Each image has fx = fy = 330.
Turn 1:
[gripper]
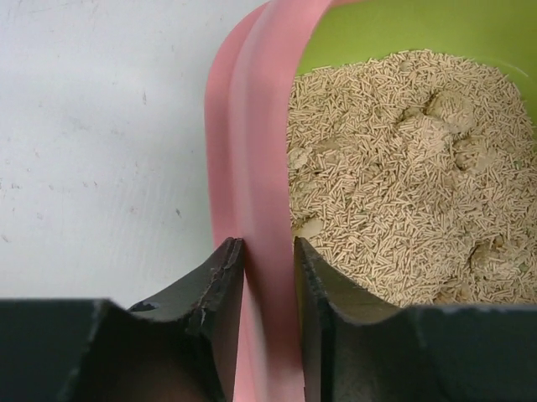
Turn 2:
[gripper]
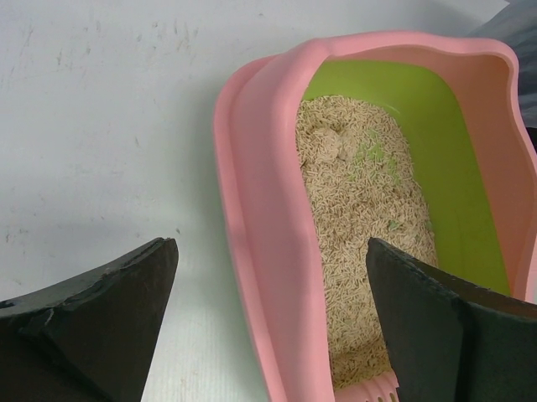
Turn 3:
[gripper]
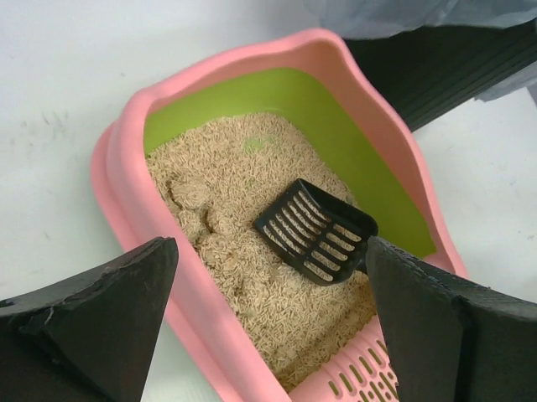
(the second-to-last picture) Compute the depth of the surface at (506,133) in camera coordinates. 29.2cm
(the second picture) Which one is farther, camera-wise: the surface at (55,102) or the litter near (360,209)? the litter near (360,209)
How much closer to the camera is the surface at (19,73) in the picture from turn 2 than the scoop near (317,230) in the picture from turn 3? 11.1cm
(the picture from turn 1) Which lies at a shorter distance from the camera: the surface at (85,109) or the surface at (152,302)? the surface at (152,302)
